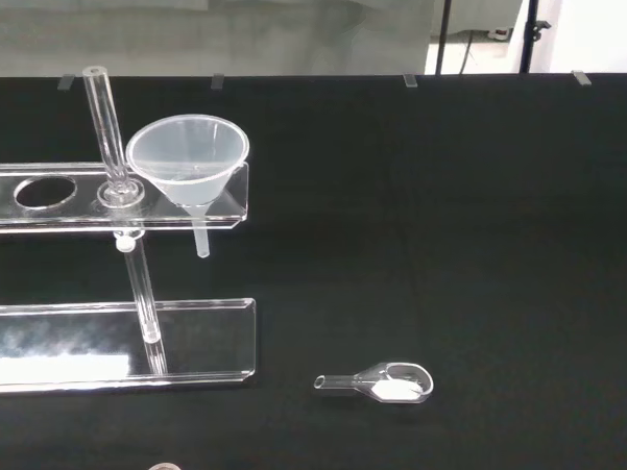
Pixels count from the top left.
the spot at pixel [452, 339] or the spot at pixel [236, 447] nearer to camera The spot at pixel [236, 447].
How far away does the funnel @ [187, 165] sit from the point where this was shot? About 20.2 in.
